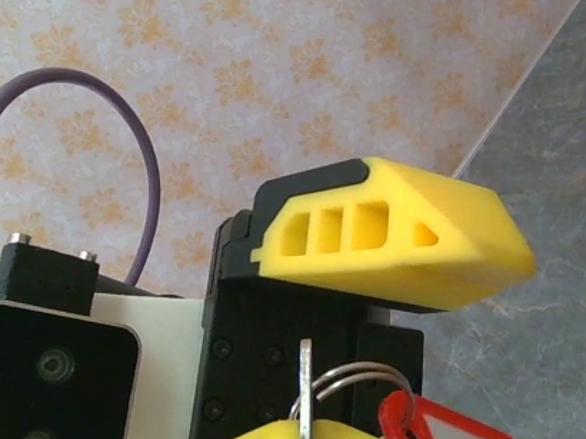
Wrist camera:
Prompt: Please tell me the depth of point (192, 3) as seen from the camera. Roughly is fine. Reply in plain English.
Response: It's about 25 inches away.

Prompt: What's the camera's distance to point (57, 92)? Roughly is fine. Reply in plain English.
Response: It's roughly 25 inches from the lens.

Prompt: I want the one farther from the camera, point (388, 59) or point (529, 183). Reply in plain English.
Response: The farther one is point (388, 59).

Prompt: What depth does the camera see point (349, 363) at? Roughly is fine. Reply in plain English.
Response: 6 inches, roughly.

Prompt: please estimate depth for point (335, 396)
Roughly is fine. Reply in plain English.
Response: Approximately 6 inches.

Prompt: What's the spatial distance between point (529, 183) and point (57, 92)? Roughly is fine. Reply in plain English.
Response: ~21 inches

